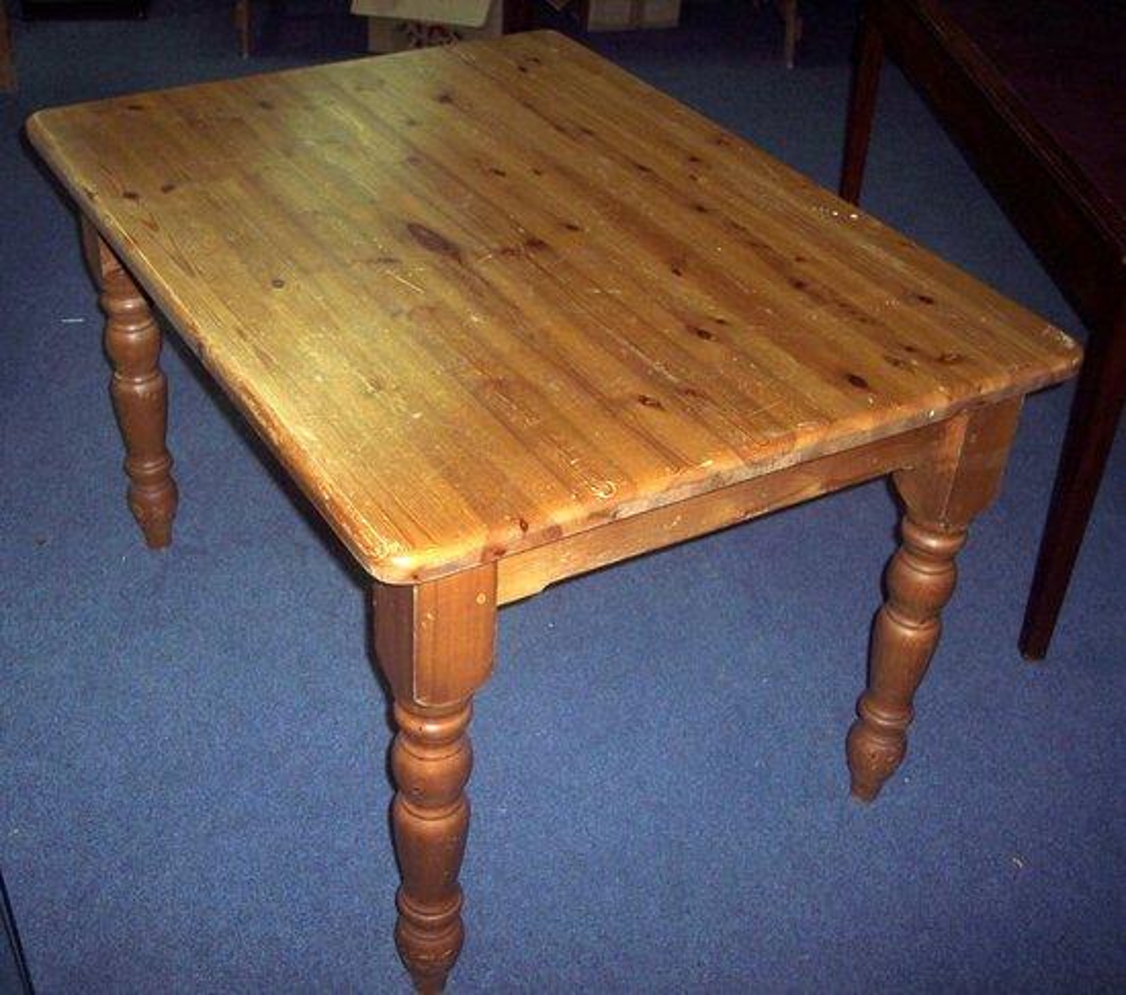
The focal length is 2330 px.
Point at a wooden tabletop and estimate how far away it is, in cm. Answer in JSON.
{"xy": [521, 295], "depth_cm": 303.5}
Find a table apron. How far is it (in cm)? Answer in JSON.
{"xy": [711, 510], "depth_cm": 284.1}
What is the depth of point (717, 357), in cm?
291.8
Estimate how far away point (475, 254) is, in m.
3.129
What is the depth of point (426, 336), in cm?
293.8
